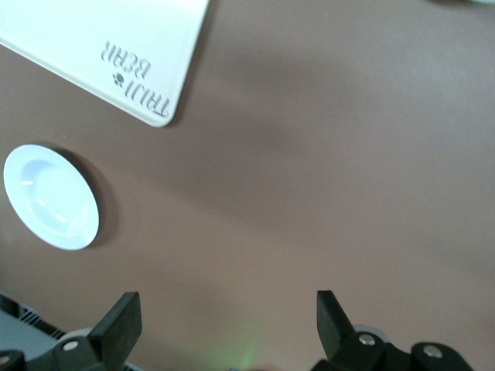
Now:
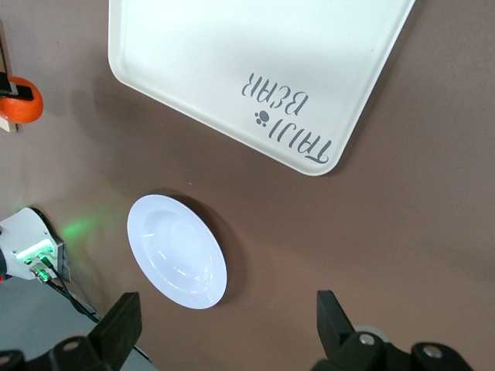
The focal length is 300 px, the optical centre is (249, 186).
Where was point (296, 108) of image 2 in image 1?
[143, 73]
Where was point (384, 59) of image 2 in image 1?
[196, 39]
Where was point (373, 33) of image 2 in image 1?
[189, 19]
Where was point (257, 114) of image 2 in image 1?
[114, 76]
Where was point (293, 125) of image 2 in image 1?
[142, 86]
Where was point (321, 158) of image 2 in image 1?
[163, 113]
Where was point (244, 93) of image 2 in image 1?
[103, 58]
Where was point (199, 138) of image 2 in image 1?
[69, 95]
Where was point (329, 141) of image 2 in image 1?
[167, 99]
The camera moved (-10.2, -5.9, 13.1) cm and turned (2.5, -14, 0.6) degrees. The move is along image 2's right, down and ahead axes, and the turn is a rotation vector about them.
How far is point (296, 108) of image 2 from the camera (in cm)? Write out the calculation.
Match in image 1: (143, 73)
Lens distortion: small
Without the rotation = (143, 73) rotated by (-2.5, 14, -0.6) degrees = (220, 94)
Parallax in x = 220 - 296 = -76 px
Pixels from centre = 220 - 249 = -29 px
Depth = (focal length * move right - pixels from centre * move ahead) / parallax = (300 * (-10.2) - (-29) * 13.1) / (-76) = (-3060 - (-379.9)) / (-76) = -2680.1 / (-76) = 35.3 cm
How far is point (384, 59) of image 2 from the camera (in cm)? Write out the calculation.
Match in image 1: (196, 39)
Lens distortion: small
Without the rotation = (196, 39) rotated by (-2.5, 14, -0.6) degrees = (269, 57)
Parallax in x = 269 - 384 = -115 px
Pixels from centre = 269 - 249 = 20 px
Depth = (focal length * move right - pixels from centre * move ahead) / parallax = (300 * (-10.2) - 20 * 13.1) / (-115) = (-3060 - 262) / (-115) = -3322 / (-115) = 28.9 cm
